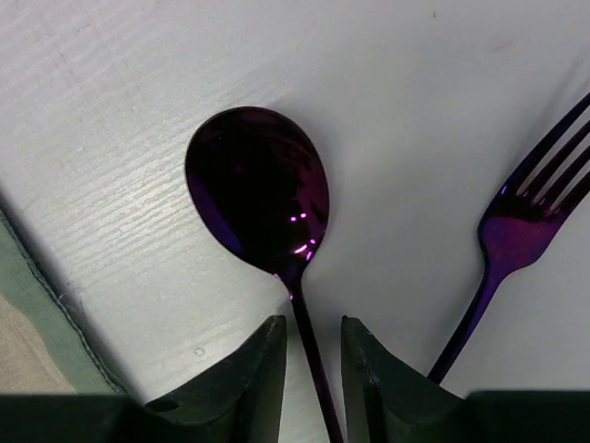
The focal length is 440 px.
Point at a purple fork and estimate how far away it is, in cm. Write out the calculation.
Pixel: (523, 218)
Edges: (495, 196), (550, 241)
Size in the image = sqrt((550 - 495)**2 + (241 - 196)**2) = 71 px
Real size ~ 2.3 cm
Distance = focal length * real size / size in the image = 440 * 2.3 / 71 = 14.3 cm
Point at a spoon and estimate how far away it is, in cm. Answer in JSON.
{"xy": [257, 185], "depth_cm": 12.8}
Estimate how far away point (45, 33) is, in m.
0.127
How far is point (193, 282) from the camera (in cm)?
14.7
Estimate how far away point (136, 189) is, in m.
0.139
